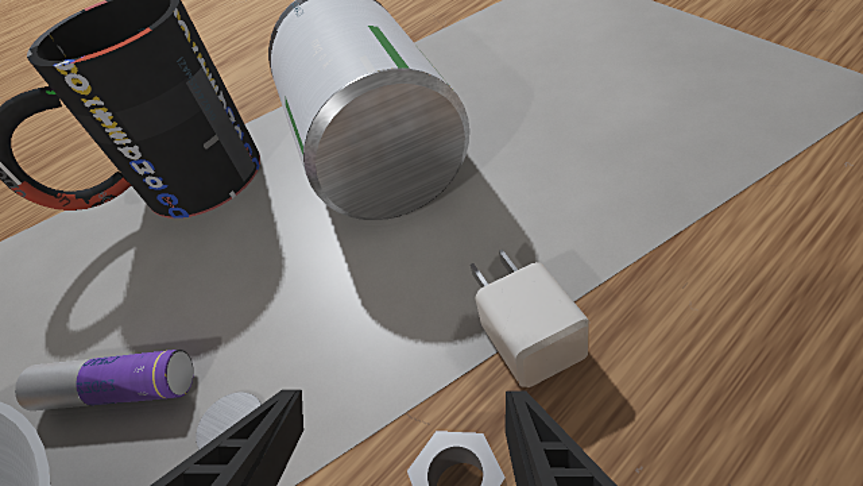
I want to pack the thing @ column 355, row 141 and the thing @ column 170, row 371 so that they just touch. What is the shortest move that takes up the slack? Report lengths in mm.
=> 82
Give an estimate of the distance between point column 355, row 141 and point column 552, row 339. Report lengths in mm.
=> 110
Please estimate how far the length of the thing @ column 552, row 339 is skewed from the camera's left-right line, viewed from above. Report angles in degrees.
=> 66
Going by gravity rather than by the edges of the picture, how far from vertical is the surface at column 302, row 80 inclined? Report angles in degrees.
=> 51
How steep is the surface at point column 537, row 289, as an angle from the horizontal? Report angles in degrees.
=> 0
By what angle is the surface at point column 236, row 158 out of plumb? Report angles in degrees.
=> 1
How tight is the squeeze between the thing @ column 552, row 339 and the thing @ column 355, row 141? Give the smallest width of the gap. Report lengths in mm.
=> 52
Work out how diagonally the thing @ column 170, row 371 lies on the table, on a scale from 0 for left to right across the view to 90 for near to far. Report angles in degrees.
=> 1
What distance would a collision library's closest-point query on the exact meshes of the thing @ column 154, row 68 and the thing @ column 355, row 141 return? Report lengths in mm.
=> 25
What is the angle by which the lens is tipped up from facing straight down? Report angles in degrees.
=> 44
